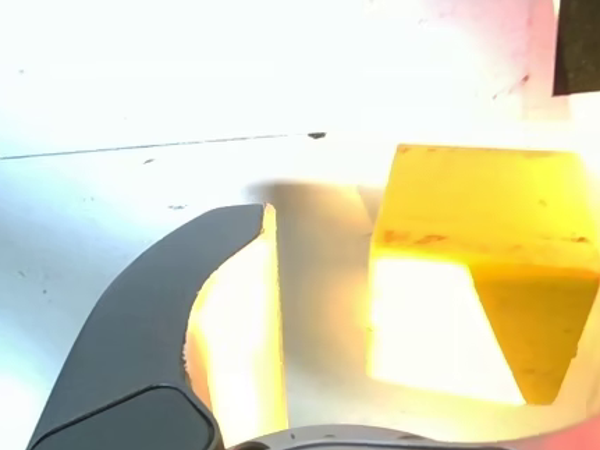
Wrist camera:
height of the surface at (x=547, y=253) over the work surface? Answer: Roughly 36 mm
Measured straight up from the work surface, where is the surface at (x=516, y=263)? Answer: Roughly 39 mm
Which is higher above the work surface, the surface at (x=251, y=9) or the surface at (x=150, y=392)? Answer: The surface at (x=150, y=392)
